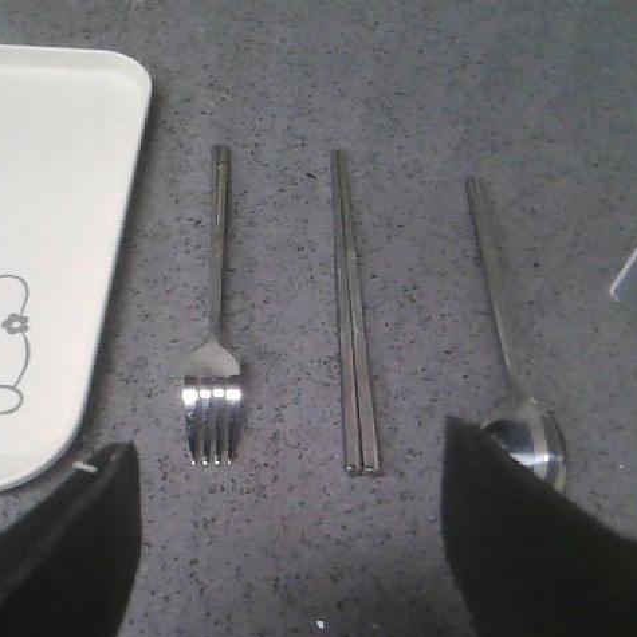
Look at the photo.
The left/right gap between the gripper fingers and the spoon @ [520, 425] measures 9.6 cm to the right.
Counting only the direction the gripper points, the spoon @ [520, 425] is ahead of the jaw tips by 14.8 cm.
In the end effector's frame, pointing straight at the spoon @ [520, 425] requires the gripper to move down.
